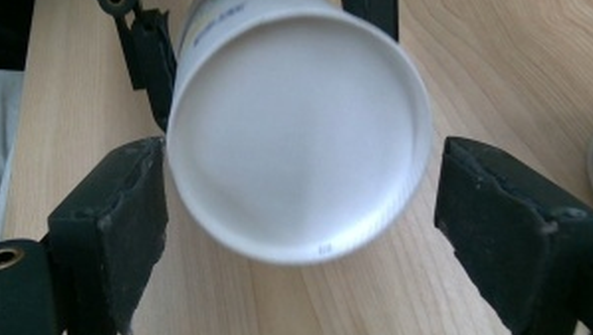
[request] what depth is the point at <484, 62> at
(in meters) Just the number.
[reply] 0.221
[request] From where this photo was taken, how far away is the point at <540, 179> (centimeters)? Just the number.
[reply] 8.4
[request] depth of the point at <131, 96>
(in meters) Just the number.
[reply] 0.238
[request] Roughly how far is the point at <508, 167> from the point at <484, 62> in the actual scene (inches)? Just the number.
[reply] 6.0
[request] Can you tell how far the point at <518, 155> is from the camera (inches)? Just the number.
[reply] 7.7
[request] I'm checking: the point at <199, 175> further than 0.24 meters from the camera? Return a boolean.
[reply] False
